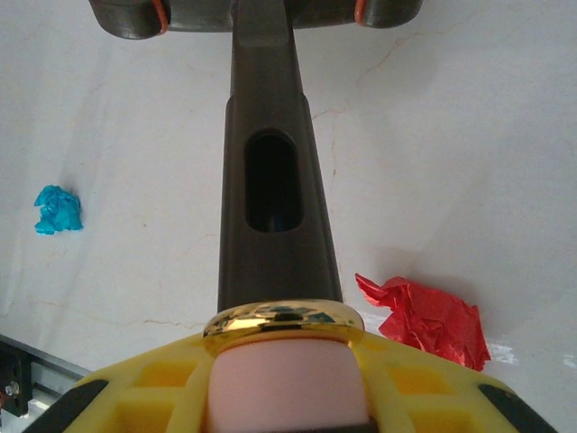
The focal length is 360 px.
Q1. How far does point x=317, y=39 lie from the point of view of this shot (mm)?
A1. approx. 202 mm

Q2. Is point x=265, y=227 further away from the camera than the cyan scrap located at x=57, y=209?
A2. no

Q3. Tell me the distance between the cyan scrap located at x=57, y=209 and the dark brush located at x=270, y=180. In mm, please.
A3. approx. 288 mm

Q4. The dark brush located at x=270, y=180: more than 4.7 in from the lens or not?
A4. no

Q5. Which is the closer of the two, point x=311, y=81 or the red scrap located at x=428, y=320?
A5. the red scrap located at x=428, y=320

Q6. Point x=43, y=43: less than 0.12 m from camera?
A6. no

